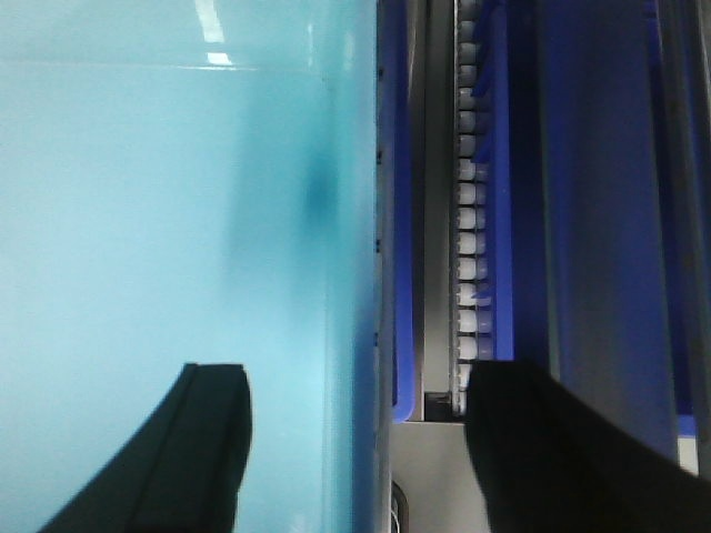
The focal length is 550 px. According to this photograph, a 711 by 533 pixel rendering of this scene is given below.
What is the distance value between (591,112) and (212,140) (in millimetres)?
141

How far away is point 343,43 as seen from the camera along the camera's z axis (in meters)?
0.20

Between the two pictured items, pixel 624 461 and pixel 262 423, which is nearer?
pixel 624 461

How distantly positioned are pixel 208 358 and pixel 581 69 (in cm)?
17.5

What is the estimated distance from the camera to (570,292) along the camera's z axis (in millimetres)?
193

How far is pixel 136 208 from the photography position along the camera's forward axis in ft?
0.69

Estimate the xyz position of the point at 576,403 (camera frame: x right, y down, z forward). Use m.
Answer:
(0.037, 0.026, 0.094)

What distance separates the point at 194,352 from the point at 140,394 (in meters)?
0.03

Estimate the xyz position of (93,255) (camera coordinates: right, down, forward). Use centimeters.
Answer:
(-9.9, 0.2, 20.9)

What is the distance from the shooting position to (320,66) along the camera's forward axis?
0.706ft

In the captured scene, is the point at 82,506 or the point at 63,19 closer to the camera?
the point at 82,506

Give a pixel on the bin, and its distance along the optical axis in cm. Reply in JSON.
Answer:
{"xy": [168, 222], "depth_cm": 21.0}

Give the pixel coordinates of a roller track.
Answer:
(472, 200)

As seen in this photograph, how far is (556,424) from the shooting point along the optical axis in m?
0.09

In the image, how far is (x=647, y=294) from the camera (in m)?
0.19

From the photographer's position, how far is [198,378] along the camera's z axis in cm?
10.3

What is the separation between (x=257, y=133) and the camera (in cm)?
21.5

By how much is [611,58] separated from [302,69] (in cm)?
11.5
